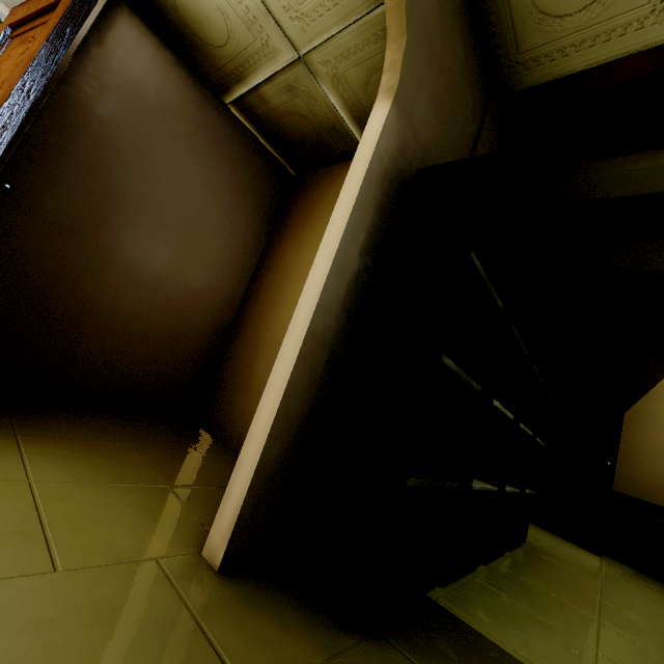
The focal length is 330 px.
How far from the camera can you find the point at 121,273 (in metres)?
2.56

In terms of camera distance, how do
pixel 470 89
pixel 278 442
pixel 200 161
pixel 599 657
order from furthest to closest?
pixel 200 161, pixel 470 89, pixel 599 657, pixel 278 442

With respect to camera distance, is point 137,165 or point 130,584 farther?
point 137,165

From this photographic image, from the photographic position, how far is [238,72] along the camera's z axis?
8.61 ft

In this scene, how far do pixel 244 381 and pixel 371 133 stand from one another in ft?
6.98

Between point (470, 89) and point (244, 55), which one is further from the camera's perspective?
point (244, 55)

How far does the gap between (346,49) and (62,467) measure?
2799mm

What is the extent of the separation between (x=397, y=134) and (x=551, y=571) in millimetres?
3009

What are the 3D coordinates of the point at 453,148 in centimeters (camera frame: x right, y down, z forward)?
(67, -101, 183)

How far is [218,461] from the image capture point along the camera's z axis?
2162mm

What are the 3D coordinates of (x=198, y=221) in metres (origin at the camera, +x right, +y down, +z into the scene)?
(-1.18, -0.98, 2.94)

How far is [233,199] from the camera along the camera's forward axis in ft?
10.4

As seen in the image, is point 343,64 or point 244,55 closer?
point 343,64

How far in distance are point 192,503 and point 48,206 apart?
217 centimetres

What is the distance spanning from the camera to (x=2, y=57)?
1763mm

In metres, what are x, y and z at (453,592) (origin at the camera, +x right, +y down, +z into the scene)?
(0.54, 1.15, 1.46)

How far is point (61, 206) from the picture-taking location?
2254 millimetres

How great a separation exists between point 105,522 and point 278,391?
2.25ft

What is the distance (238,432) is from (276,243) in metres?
1.84

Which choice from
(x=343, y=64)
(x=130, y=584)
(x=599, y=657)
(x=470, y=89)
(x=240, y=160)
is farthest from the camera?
(x=240, y=160)

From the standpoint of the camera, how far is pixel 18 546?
843 millimetres

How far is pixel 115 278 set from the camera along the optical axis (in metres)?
2.53

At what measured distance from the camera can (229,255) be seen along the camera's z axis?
320 cm
